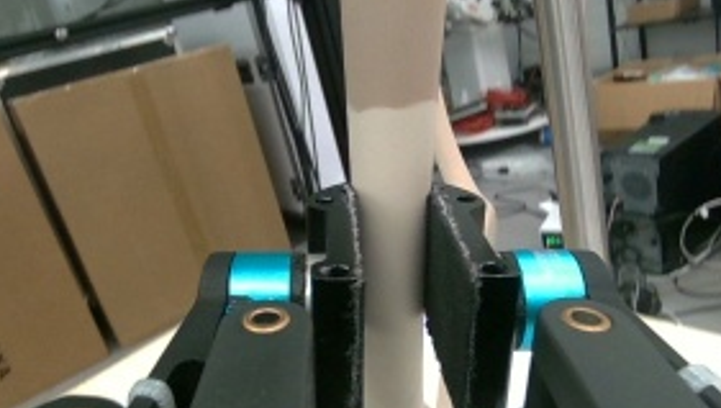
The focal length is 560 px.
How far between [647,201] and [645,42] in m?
1.71

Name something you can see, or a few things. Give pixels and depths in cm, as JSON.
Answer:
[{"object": "beige slotted spatula", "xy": [393, 137], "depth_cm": 9.3}]

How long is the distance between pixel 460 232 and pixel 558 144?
0.517ft

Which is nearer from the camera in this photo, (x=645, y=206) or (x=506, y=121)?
(x=645, y=206)

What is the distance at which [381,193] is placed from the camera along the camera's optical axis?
9.8 cm

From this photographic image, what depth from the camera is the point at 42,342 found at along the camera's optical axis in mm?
1703

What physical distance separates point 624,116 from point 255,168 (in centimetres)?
157.8

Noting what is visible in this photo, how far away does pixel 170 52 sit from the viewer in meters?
2.07

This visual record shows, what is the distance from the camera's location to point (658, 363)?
0.204ft

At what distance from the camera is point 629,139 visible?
1.60 meters

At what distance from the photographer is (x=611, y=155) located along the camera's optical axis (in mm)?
1554

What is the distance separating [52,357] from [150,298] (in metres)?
0.35

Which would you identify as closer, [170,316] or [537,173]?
[170,316]

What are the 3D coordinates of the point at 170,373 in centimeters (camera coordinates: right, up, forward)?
(-2.3, -2.1, 6.6)

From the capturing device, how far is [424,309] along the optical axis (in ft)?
0.36

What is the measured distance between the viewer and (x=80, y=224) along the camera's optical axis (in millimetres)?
1733

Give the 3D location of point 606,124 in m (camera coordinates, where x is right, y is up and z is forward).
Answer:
(1.080, 0.349, 2.501)
